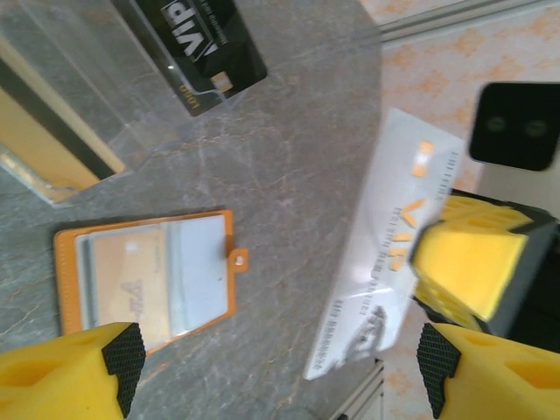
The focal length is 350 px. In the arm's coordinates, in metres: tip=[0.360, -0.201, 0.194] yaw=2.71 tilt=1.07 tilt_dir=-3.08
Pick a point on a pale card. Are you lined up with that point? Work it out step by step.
Pale card: at (385, 262)
Where the gripper would land if lowered straight down: (10, 271)
Error right in the picture ~ 0.037 m
Error up in the picture ~ 0.016 m
Picture right, in the arm's axes = (cos(yaw), sin(yaw)) = (cos(2.71), sin(2.71)) = (-0.908, 0.418)
Picture up, in the arm's axes = (-sin(yaw), cos(yaw)) = (-0.418, -0.908)
Move = error right * picture right + error up * picture up = 0.037 * (-0.908, 0.418) + 0.016 * (-0.418, -0.908) = (-0.040, 0.001) m
Target = tip + move = (0.360, -0.201) + (-0.040, 0.001) = (0.320, -0.200) m
Length of the move = sqrt((-0.040)**2 + 0.001**2) = 0.040 m
Lined up (within 0.02 m)? 0.040 >= 0.02, so no
